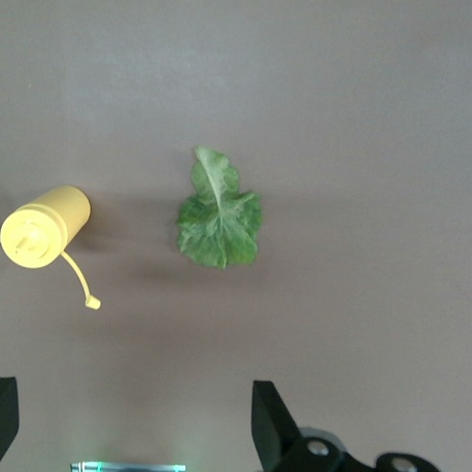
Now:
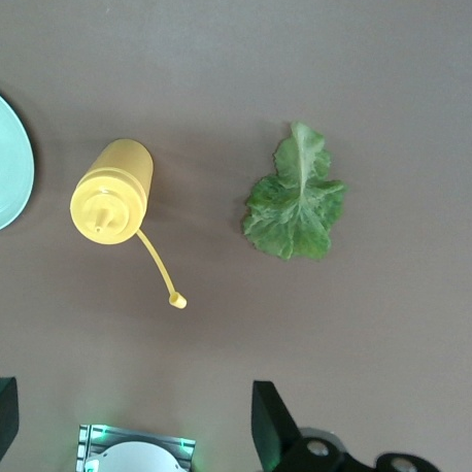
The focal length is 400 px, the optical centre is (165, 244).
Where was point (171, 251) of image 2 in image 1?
[121, 278]
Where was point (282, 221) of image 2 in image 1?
[209, 233]
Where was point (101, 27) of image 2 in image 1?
[27, 99]
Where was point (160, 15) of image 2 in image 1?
[72, 82]
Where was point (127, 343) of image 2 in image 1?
[99, 372]
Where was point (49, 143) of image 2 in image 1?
[0, 199]
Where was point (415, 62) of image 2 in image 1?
[288, 83]
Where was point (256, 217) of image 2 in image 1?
[185, 234]
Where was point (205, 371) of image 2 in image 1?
[177, 390]
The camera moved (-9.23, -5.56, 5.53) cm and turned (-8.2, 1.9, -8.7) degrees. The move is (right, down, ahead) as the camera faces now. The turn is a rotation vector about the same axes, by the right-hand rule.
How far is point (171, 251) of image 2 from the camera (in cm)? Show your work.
Match in image 1: (121, 278)
Lens distortion: small
Corrected for the turn = (121, 278) rotated by (8.2, -1.9, 8.7) degrees = (107, 213)
Parallax in x = 107 − 171 = -64 px
Pixels from centre = 107 − 165 = -58 px
Depth = (focal length × move right − pixels from centre × move ahead) / parallax = (400 × (-9.23) − (-58) × 5.53) / (-64) = (-3692 − (-320.74)) / (-64) = -3371.26 / (-64) = 52.7 cm
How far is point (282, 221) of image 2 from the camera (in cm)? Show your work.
Match in image 1: (209, 233)
Lens distortion: small
Corrected for the turn = (209, 233) rotated by (8.2, -1.9, 8.7) degrees = (202, 181)
Parallax in x = 202 − 282 = -80 px
Pixels from centre = 202 − 165 = 37 px
Depth = (focal length × move right − pixels from centre × move ahead) / parallax = (400 × (-9.23) − 37 × 5.53) / (-80) = (-3692 − 204.61) / (-80) = -3896.61 / (-80) = 48.7 cm
